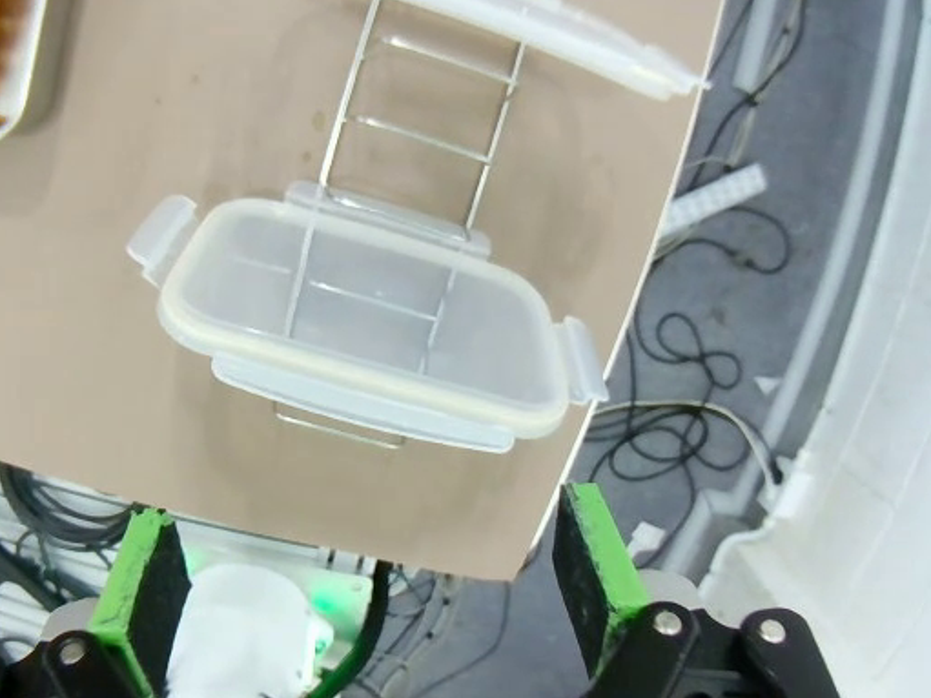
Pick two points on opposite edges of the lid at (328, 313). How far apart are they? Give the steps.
Physical size ≈ 22.6 cm
Endpoints: (137, 260), (604, 390)
Size in the image = √((604 - 137)² + (390 - 260)²) = 485 px
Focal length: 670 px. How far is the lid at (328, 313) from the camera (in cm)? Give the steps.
Distance = focal length × physical size / size in the image = 670 × 22.6 / 485 = 31.2 cm
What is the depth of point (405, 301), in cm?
31.6
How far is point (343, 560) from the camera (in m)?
0.636
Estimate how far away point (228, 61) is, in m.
0.357
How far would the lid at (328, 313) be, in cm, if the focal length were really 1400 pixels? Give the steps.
Distance = focal length × physical size / size in the image = 1400 × 22.6 / 485 = 65.2 cm
